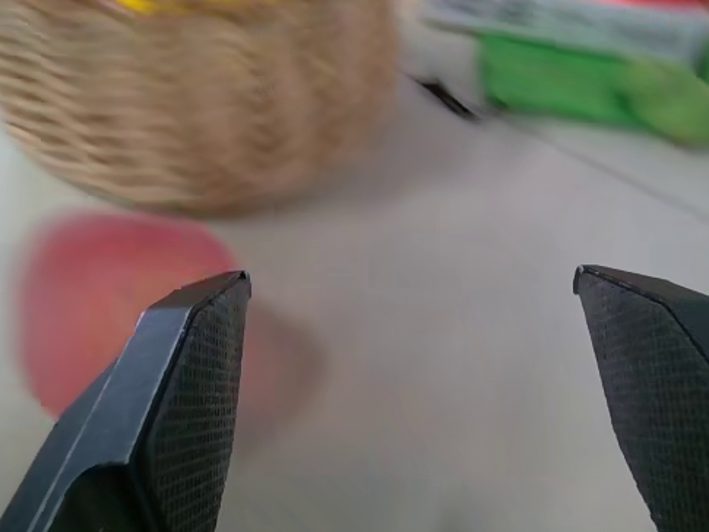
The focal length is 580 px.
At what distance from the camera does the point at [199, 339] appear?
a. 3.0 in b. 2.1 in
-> a
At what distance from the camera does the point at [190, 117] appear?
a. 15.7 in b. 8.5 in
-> b
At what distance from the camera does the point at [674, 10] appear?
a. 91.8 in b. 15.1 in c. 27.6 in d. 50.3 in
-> b
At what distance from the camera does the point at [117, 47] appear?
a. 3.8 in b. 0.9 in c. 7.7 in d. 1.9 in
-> c
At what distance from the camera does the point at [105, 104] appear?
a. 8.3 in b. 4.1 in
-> a
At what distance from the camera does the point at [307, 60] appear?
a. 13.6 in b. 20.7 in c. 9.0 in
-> c
